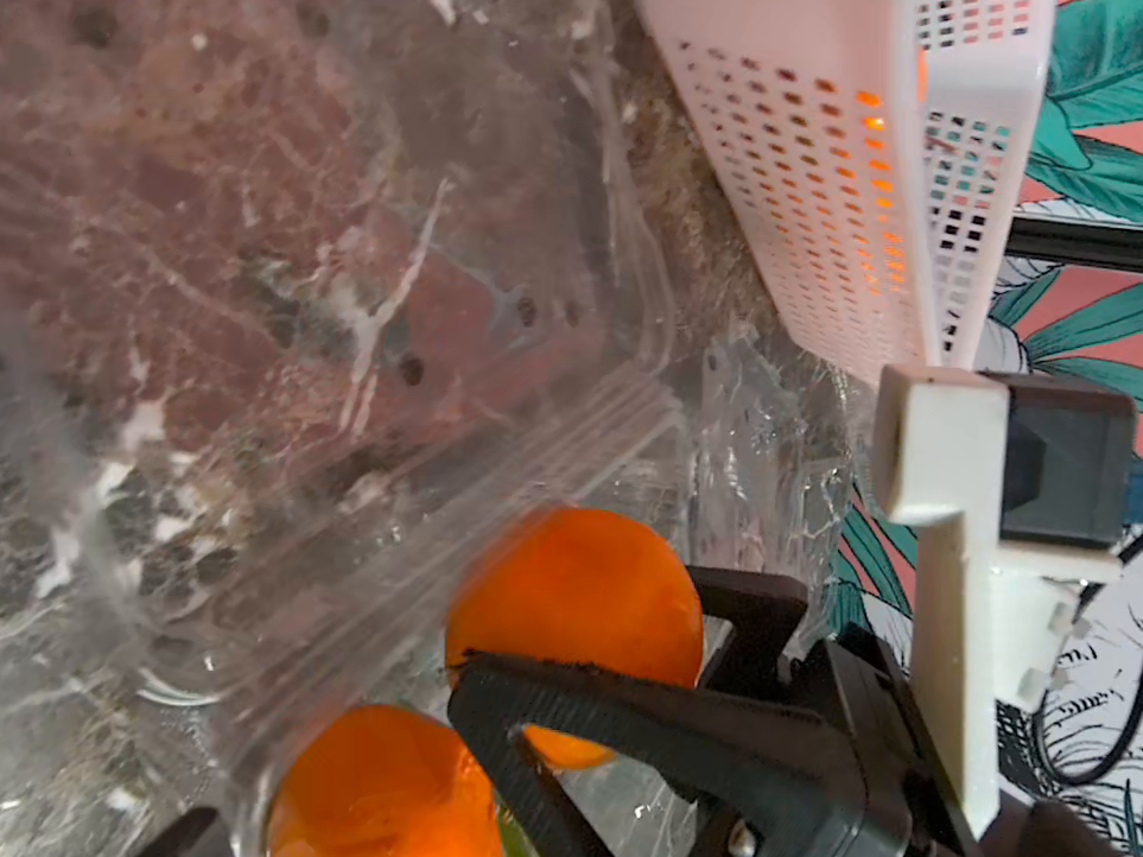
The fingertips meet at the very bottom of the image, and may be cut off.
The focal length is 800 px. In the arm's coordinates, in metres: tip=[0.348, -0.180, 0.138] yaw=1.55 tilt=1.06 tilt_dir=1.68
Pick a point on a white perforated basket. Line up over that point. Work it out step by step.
White perforated basket: at (856, 72)
Spot straight below the gripper: (55, 561)
Offset right in the image ≈ 0.185 m
Offset up in the image ≈ 0.081 m
Image right, in the arm's axes = (cos(yaw), sin(yaw)) = (cos(1.55), sin(1.55)) = (0.021, 1.000)
Image up, in the arm's axes = (-sin(yaw), cos(yaw)) = (-1.000, 0.021)
Move = offset right × image right + offset up × image up = 0.185 × (0.021, 1.000) + 0.081 × (-1.000, 0.021) = (-0.077, 0.187) m
Target = tip + move = (0.348, -0.180) + (-0.077, 0.187) = (0.271, 0.007) m
Distance to move = √((-0.077)² + 0.187²) = 0.202 m
Already lined up (within 0.02 m)? 0.202 ≥ 0.02, so no
